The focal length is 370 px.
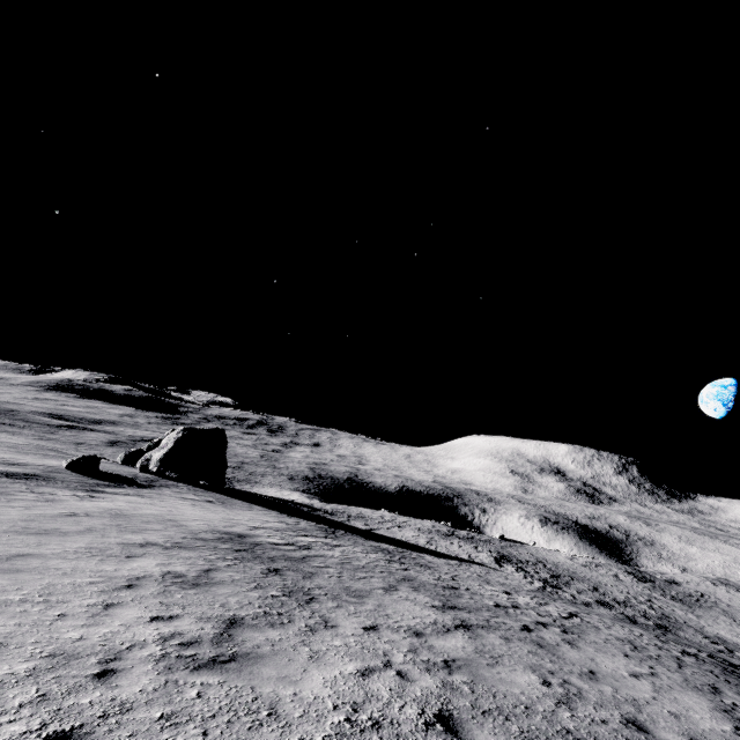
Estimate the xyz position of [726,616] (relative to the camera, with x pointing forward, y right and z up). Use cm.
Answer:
(3556, 3428, -2373)

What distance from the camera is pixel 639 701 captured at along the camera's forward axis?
754 centimetres

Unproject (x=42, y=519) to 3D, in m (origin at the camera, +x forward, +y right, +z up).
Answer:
(12.33, -10.92, -4.99)

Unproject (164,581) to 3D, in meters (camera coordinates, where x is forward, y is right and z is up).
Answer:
(8.51, -4.72, -4.85)

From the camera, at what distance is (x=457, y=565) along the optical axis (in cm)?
2875

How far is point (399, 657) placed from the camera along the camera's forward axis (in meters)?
6.65

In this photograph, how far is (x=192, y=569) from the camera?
32.4 feet

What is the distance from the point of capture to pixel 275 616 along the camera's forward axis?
25.0ft

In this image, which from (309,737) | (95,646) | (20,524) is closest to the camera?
(309,737)

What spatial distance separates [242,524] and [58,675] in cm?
1751

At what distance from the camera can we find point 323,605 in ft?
30.0

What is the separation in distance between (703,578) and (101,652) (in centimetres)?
7516

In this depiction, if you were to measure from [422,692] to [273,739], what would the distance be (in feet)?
8.72

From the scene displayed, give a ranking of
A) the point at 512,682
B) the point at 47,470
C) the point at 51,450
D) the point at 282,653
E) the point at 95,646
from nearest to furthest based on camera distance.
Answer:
the point at 95,646 < the point at 282,653 < the point at 512,682 < the point at 47,470 < the point at 51,450

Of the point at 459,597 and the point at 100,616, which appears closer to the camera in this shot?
the point at 100,616

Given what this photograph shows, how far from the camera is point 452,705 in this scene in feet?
16.9

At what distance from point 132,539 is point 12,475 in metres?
14.9

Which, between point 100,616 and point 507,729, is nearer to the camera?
point 507,729

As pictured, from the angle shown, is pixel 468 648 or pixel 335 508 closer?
pixel 468 648

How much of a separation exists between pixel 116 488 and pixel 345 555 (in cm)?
1675

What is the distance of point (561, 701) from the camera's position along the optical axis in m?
6.41

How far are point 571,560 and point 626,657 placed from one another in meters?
43.7

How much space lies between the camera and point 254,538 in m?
16.7
